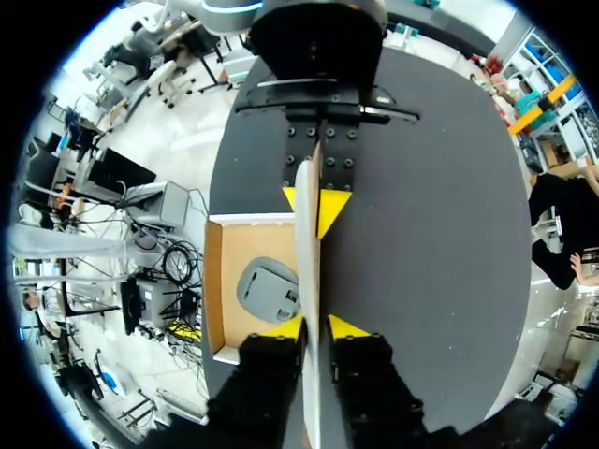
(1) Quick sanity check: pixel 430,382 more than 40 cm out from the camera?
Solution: no
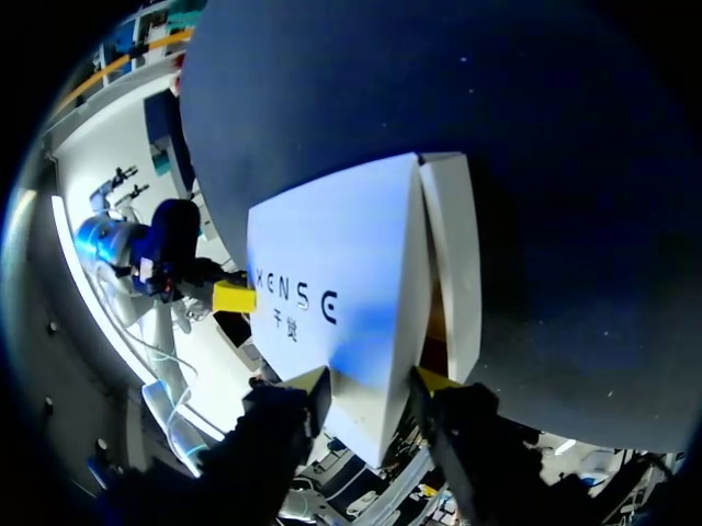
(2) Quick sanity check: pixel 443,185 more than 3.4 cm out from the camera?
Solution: yes
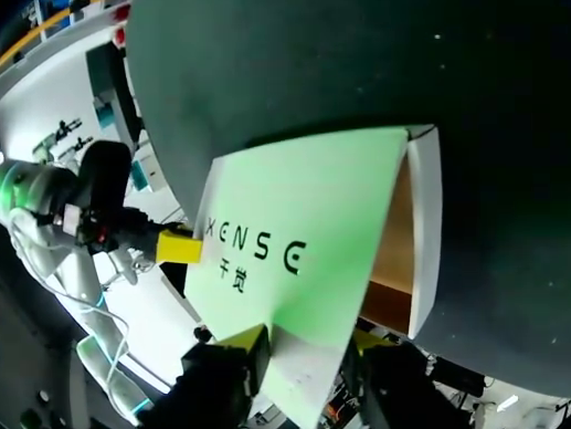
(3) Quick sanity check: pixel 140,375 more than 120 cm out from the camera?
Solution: yes
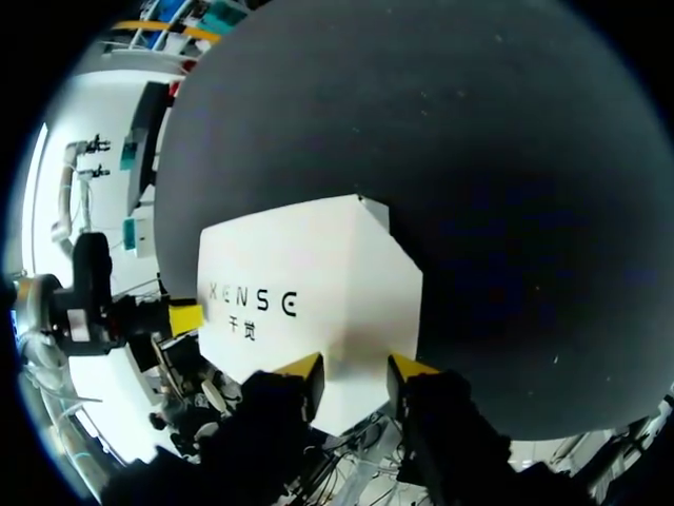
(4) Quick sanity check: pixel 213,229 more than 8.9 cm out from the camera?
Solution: yes
